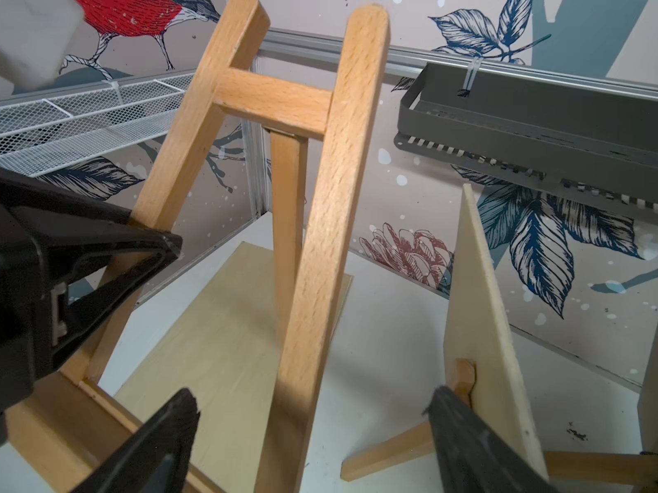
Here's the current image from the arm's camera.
Input: Compute the depth of pixel 523,443 in camera coordinates.
Output: 14.2 centimetres
Input: Compute the depth of pixel 531,209 in camera coordinates.
Output: 51.7 centimetres
Input: Compute the depth of pixel 134,179 in camera coordinates.
Output: 52.2 centimetres
Input: Compute the depth of pixel 211,121 in camera coordinates.
Output: 14.6 centimetres
Input: Compute the depth of pixel 438,232 in camera coordinates.
Output: 62.8 centimetres
Input: Compute the depth of pixel 500,353 in camera coordinates.
Output: 18.0 centimetres
Input: Please tell me the depth of pixel 301,180 as seen from the camera.
Output: 16.9 centimetres
Input: Give an estimate of the distance between pixel 211,121 and pixel 531,209.
Output: 56.5 centimetres
